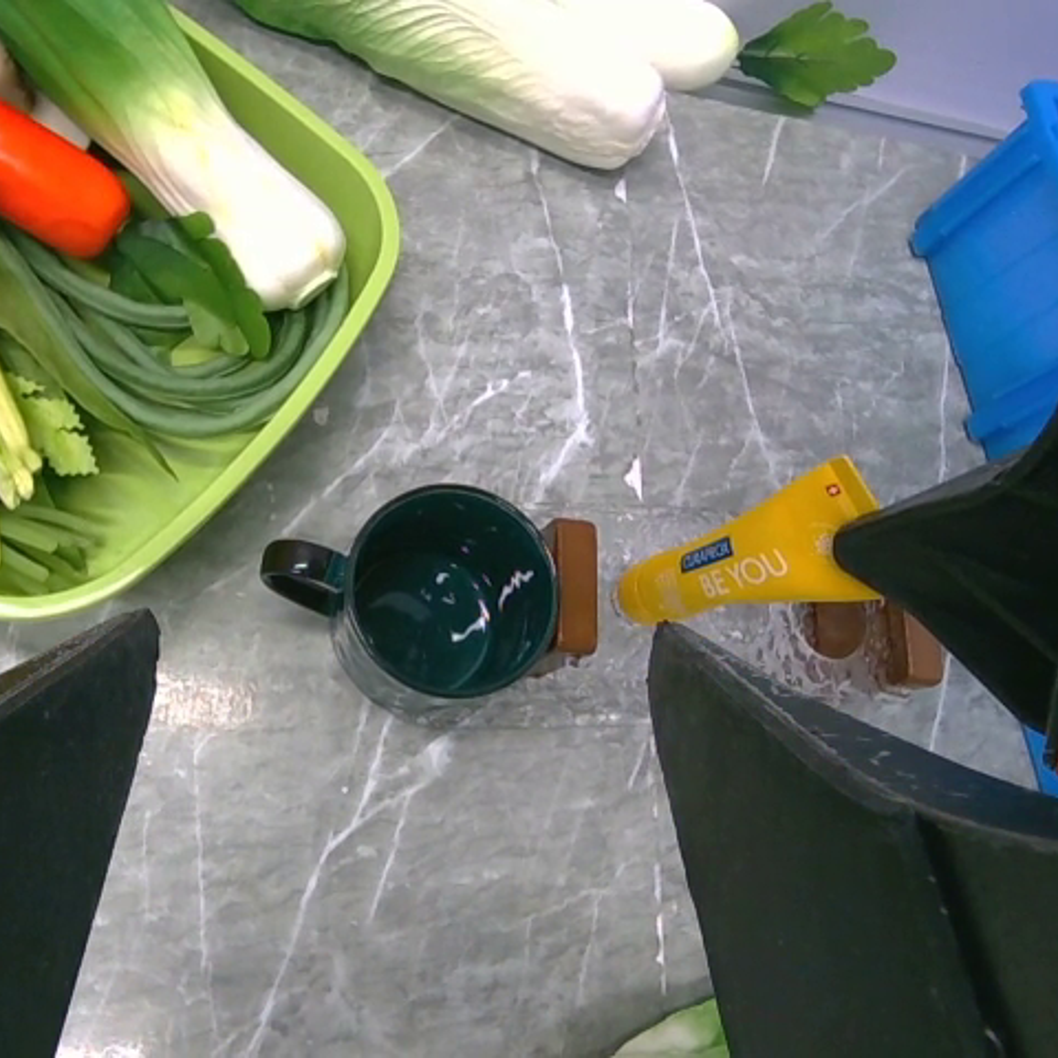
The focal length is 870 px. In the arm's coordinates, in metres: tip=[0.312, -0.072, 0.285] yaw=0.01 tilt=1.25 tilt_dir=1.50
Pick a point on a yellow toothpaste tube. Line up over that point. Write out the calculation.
Yellow toothpaste tube: at (770, 556)
Going straight down, the gripper lands at: (284, 770)
Error right in the picture ≈ 0.141 m
Error up in the picture ≈ 0.059 m
Picture right, in the arm's axes = (cos(yaw), sin(yaw)) = (cos(0.01), sin(0.01)) = (1.000, 0.010)
Picture up, in the arm's axes = (-sin(yaw), cos(yaw)) = (-0.010, 1.000)
Move = error right * picture right + error up * picture up = 0.141 * (1.000, 0.010) + 0.059 * (-0.010, 1.000) = (0.140, 0.060) m
Target = tip + move = (0.312, -0.072) + (0.140, 0.060) = (0.452, -0.012) m
Length of the move = sqrt(0.140^2 + 0.060^2) = 0.152 m
Lined up before the move (within 0.02 m)? 0.152 >= 0.02, so no
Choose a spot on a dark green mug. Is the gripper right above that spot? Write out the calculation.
Dark green mug: at (441, 596)
Going straight down, the gripper lands at: (284, 770)
Error right in the picture ≈ 0.070 m
Error up in the picture ≈ 0.084 m
Picture right, in the arm's axes = (cos(yaw), sin(yaw)) = (cos(0.01), sin(0.01)) = (1.000, 0.010)
Picture up, in the arm's axes = (-sin(yaw), cos(yaw)) = (-0.010, 1.000)
Move = error right * picture right + error up * picture up = 0.070 * (1.000, 0.010) + 0.084 * (-0.010, 1.000) = (0.069, 0.085) m
Target = tip + move = (0.312, -0.072) + (0.069, 0.085) = (0.381, 0.013) m
Length of the move = sqrt(0.069^2 + 0.085^2) = 0.109 m
Lined up (within 0.02 m)? 0.109 >= 0.02, so no
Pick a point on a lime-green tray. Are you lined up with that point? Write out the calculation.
Lime-green tray: at (146, 512)
Going straight down, the gripper lands at: (284, 770)
Error right in the picture ≈ -0.075 m
Error up in the picture ≈ 0.116 m
Picture right, in the arm's axes = (cos(yaw), sin(yaw)) = (cos(0.01), sin(0.01)) = (1.000, 0.010)
Picture up, in the arm's axes = (-sin(yaw), cos(yaw)) = (-0.010, 1.000)
Move = error right * picture right + error up * picture up = -0.075 * (1.000, 0.010) + 0.116 * (-0.010, 1.000) = (-0.076, 0.115) m
Target = tip + move = (0.312, -0.072) + (-0.076, 0.115) = (0.236, 0.043) m
Length of the move = sqrt((-0.076)^2 + 0.115^2) = 0.138 m
Lined up (within 0.02 m)? 0.138 >= 0.02, so no
